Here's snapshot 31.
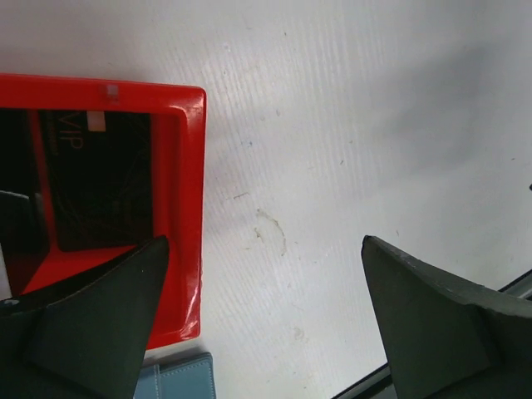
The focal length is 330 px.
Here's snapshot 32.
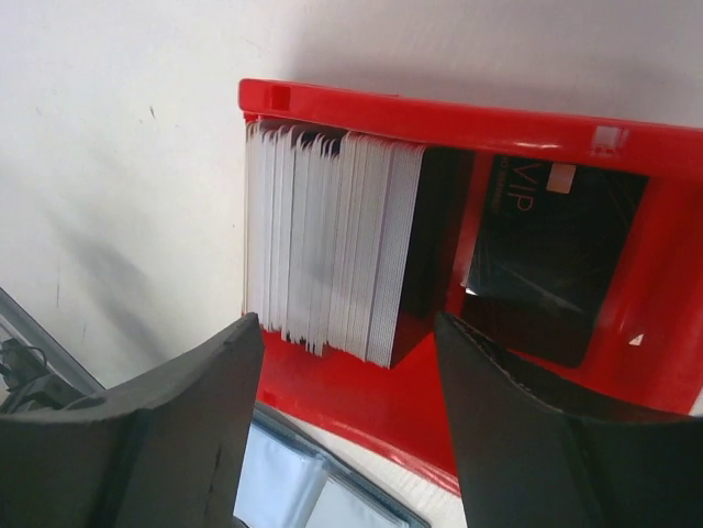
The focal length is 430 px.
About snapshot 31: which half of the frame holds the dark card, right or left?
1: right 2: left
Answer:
2
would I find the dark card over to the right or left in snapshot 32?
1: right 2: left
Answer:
1
